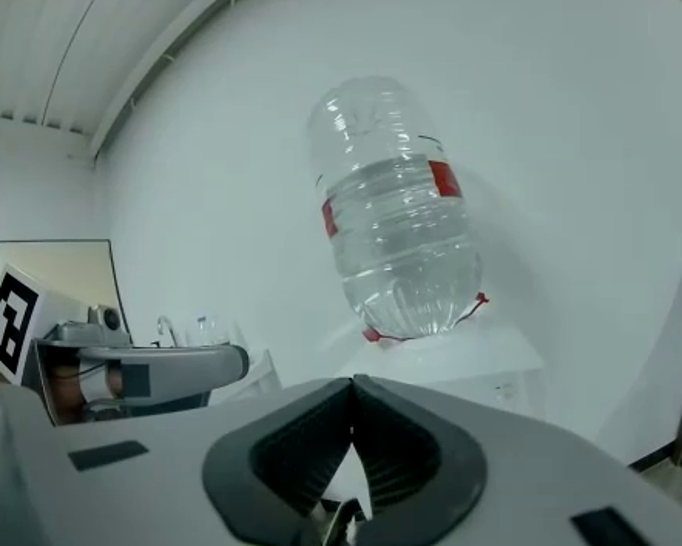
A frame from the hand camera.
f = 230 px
measured distance the point at 241,357 to the bottle near 397,213	9.6 inches
the bottle near 397,213 distance to camera	11.6 inches
d(the point at 406,224, the point at 452,199)	3.3 inches
measured depth of the point at 181,133	37.3 inches
farther from camera (the point at 406,224 vs the point at 202,116)	the point at 202,116
distance camera to the point at 138,250	45.2 inches
depth reading for the point at 241,176	31.1 inches
